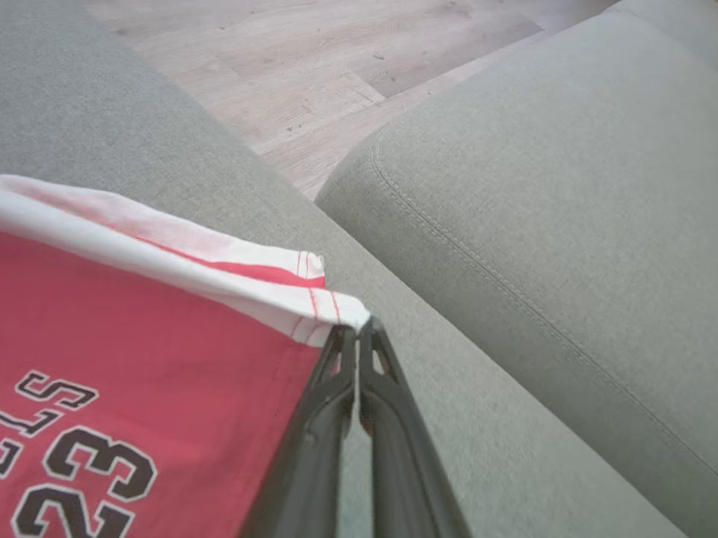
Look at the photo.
the spot at (x=690, y=208) behind the spot at (x=394, y=237) (depth) (cm) = 8
the spot at (x=297, y=28) behind the spot at (x=464, y=489) (depth) (cm) = 94
the spot at (x=309, y=208) behind the spot at (x=121, y=291) (depth) (cm) = 13
